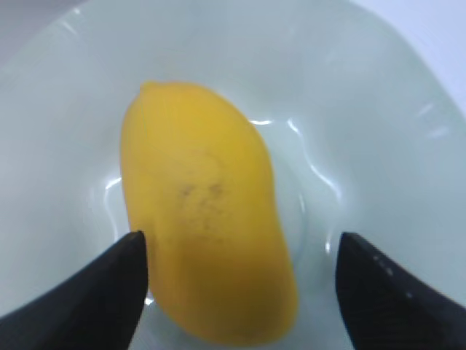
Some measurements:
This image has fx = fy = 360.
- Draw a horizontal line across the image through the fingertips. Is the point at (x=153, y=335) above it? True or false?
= false
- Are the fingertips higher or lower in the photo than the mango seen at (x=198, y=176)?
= lower
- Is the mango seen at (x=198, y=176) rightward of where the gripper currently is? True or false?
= false
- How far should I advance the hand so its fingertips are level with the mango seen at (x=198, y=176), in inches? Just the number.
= 1.1
